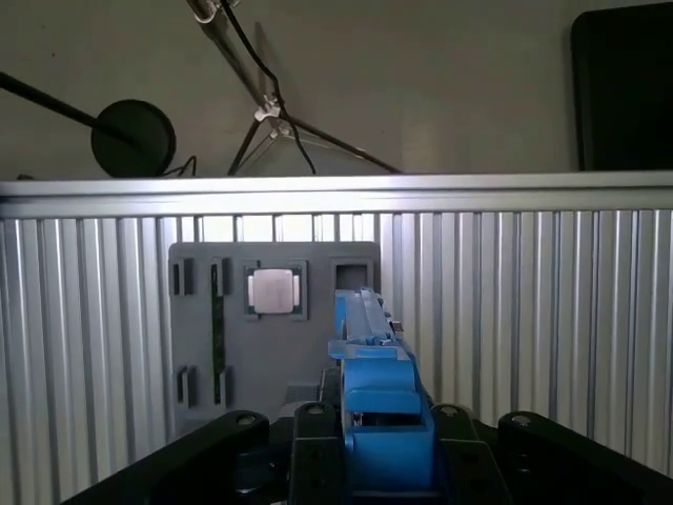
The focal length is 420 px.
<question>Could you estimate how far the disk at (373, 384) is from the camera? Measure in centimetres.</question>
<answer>I'd estimate 11.6 centimeters.</answer>
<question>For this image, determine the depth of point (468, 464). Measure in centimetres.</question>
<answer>It's roughly 8.9 centimeters from the lens.</answer>
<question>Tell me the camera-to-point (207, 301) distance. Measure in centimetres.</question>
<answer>It's roughly 41.0 centimeters from the lens.</answer>
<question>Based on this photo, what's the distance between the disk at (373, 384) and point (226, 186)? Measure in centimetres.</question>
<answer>Looks like 33.8 centimeters.</answer>
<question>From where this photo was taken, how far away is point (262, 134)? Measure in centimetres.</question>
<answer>The camera is 115.0 centimeters from point (262, 134).</answer>
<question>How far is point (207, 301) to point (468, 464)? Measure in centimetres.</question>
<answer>Somewhere around 35.7 centimeters.</answer>
